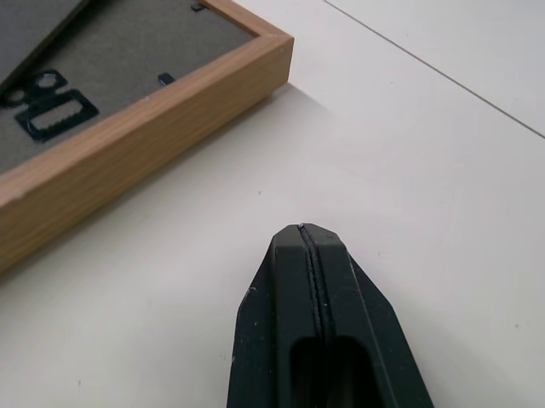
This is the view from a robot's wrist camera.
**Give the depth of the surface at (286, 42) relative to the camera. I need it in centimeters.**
Maybe 13.6 cm.

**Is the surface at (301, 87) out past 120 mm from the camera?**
Yep

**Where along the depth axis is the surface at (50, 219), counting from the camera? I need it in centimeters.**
10.2 cm.

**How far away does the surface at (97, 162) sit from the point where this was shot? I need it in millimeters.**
Somewhere near 103 mm.

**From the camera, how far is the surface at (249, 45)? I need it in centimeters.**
13.4 cm or so.

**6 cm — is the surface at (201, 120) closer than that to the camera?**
Nope

